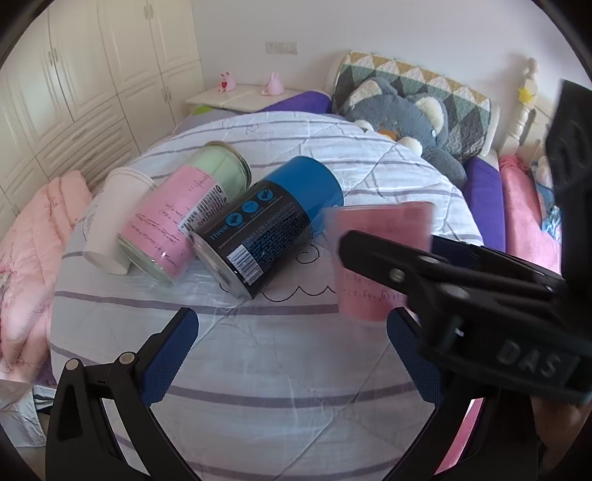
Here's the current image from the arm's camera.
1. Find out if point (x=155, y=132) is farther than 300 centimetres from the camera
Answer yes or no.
No.
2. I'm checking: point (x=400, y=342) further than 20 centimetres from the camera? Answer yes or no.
No.
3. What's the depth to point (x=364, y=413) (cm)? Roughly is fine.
Somewhere near 11 centimetres.
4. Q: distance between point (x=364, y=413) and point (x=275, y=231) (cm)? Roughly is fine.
About 14 centimetres.
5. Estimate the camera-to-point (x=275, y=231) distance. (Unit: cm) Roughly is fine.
Roughly 15 centimetres from the viewpoint.
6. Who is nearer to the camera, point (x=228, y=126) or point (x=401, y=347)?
Looks like point (x=401, y=347).
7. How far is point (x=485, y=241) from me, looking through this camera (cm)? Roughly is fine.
Point (x=485, y=241) sits about 37 centimetres away.
